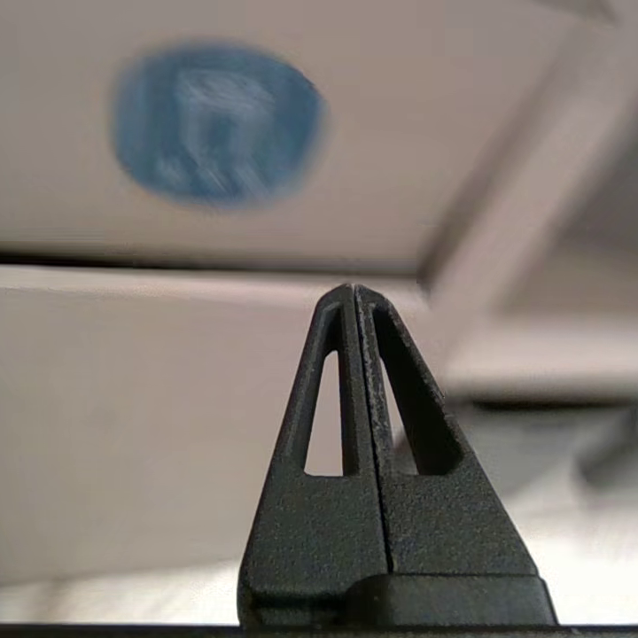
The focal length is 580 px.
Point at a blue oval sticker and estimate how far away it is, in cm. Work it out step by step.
Pixel: (216, 125)
Opposite edges: (113, 111), (317, 136)
Size in pixels = √((317 - 113)² + (136 - 111)²) = 206 px
True size ≈ 9.7 cm
Distance from the camera = focal length · true size / size in pixels = 580 · 9.7 / 206 = 27.3 cm
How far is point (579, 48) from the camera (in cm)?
25.9
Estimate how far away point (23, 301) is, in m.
0.336
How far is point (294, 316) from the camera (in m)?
0.388
